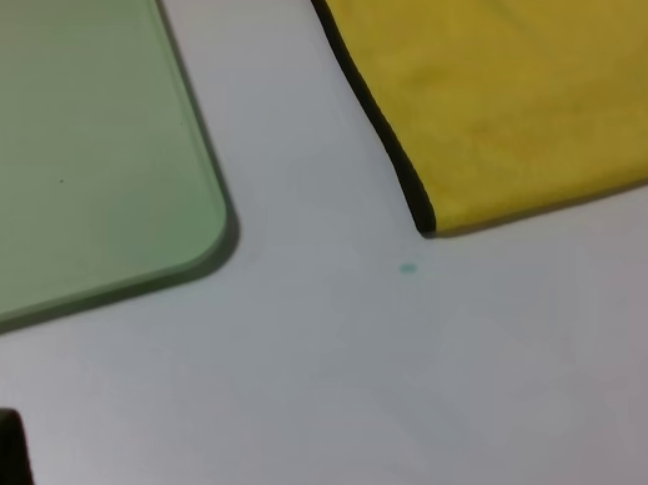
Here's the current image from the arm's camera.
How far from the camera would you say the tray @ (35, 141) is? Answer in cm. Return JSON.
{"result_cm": 42.1}
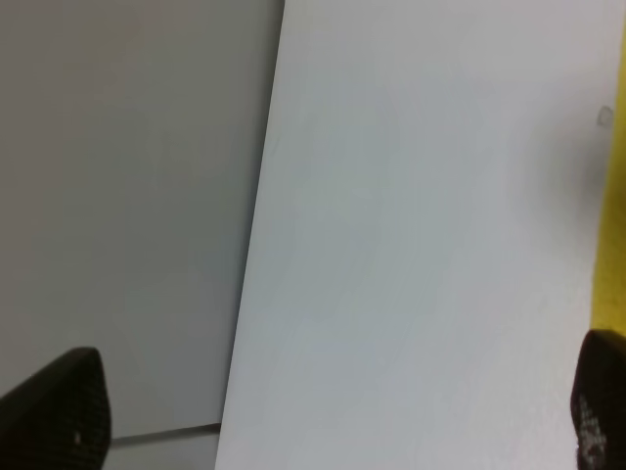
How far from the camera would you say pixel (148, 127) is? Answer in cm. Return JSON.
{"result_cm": 39.4}
